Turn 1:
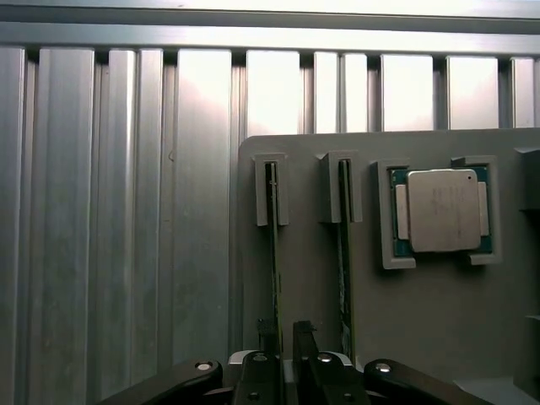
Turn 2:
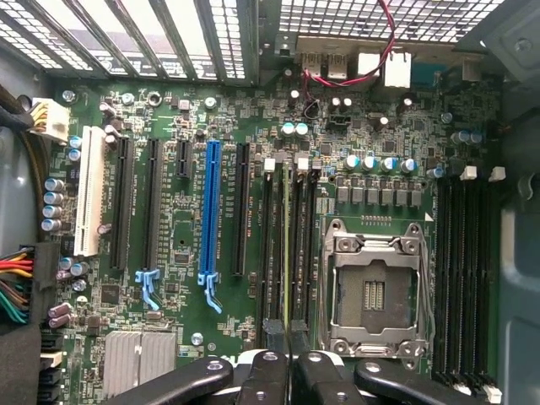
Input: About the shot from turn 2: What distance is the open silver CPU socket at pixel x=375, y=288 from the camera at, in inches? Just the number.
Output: 9.2
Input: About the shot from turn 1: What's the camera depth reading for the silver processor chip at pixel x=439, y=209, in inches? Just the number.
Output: 6.7
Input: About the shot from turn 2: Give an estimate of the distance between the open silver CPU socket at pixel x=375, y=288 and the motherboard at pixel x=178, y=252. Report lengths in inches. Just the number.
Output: 5.6
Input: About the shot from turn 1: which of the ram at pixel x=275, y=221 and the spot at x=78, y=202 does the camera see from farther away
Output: spot at x=78, y=202
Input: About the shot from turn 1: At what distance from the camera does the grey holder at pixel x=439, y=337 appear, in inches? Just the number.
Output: 7.2
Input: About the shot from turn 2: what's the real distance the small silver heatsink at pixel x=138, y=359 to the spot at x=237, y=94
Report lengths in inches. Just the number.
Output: 7.7
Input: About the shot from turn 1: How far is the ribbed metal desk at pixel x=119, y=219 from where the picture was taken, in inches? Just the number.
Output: 7.6
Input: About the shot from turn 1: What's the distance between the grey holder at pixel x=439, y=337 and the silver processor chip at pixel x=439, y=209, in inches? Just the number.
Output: 2.9
